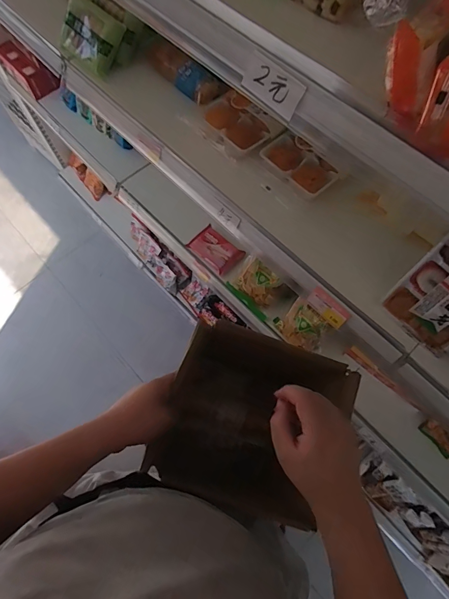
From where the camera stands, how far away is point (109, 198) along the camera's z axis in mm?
1778

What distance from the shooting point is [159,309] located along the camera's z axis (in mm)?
1788

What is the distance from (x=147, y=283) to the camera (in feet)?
5.873

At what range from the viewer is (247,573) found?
0.367 m

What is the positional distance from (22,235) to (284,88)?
1.835 m

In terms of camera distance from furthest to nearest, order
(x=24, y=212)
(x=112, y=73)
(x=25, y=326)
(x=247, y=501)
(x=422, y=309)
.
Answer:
1. (x=24, y=212)
2. (x=25, y=326)
3. (x=112, y=73)
4. (x=247, y=501)
5. (x=422, y=309)

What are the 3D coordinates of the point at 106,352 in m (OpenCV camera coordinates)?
(-0.567, 0.256, 1.754)

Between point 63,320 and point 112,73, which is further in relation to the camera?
point 63,320

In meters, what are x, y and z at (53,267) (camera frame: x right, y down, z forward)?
(-0.842, -0.159, 1.798)

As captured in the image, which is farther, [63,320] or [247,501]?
[63,320]

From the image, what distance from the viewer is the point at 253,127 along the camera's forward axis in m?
0.678

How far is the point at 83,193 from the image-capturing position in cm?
180.5

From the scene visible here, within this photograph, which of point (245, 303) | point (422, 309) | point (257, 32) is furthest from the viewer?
point (245, 303)

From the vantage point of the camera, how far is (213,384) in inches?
28.23

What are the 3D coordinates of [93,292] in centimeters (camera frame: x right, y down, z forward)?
(-63.6, -3.6, 177.6)

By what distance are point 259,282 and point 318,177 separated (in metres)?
0.375

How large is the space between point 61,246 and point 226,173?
4.644ft

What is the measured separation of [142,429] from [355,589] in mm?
296

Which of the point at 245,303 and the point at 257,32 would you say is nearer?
the point at 257,32

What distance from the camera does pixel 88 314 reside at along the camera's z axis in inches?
69.49

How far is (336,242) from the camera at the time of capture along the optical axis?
61.1 centimetres

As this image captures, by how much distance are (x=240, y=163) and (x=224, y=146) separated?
44mm

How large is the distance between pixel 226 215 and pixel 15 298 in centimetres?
148.6
